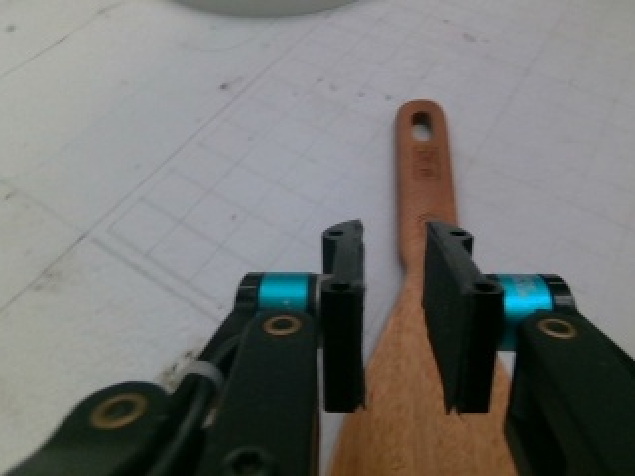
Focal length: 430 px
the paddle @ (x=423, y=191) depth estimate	18cm.
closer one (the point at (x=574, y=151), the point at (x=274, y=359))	The point at (x=274, y=359).
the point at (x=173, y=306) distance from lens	17cm.
